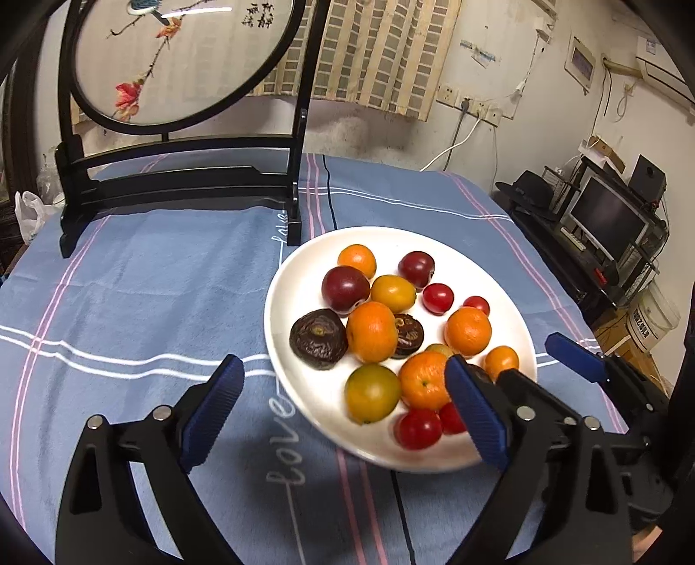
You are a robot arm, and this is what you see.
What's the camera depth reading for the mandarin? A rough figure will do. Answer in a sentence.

The camera is separated from the mandarin by 171 mm.

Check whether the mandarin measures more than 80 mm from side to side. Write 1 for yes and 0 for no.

0

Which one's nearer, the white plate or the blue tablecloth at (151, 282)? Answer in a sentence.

Of the blue tablecloth and the white plate, the one nearer the lens is the blue tablecloth.

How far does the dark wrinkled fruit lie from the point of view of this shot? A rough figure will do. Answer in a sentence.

The z-distance from the camera to the dark wrinkled fruit is 189 mm.

